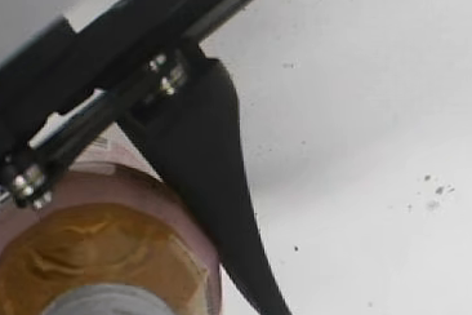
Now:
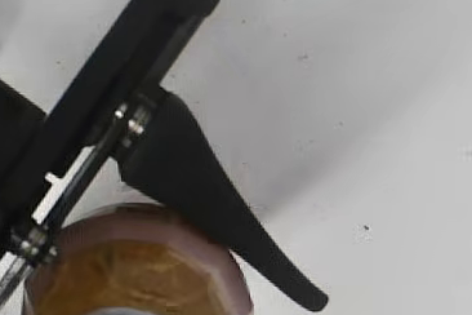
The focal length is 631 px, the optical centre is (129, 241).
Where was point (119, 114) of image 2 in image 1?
[153, 65]
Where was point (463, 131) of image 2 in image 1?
[408, 183]
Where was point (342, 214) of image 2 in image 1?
[278, 230]
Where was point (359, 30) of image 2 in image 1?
[348, 57]
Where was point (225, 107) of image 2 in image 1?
hidden
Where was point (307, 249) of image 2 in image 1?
hidden
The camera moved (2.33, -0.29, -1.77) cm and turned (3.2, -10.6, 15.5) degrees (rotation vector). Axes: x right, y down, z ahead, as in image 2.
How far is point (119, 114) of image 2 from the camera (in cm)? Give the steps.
In image 1: (153, 65)
Lens distortion: small
With the camera's turn undone = (153, 65) rotated by (-3.2, 10.6, -15.5) degrees = (225, 84)
Disparity in x = 225 - 119 = 106 px
Pixels from centre = 225 - 129 = 96 px
Depth = (focal length × move right - pixels from centre × move ahead) / disparity = (631 × 2.33 - 96 × (-1.77)) / 106 = (1470.23 - (-169.92)) / 106 = 1640.15 / 106 = 15.5 cm
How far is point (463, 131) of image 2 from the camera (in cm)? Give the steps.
In image 1: (408, 183)
Lens distortion: small
With the camera's turn undone = (408, 183) rotated by (-3.2, 10.6, -15.5) degrees = (533, 118)
Disparity in x = 533 - 463 = 70 px
Pixels from centre = 533 - 129 = 404 px
Depth = (focal length × move right - pixels from centre × move ahead) / disparity = (631 × 2.33 - 404 × (-1.77)) / 70 = (1470.23 - (-715.08)) / 70 = 2185.31 / 70 = 31.2 cm
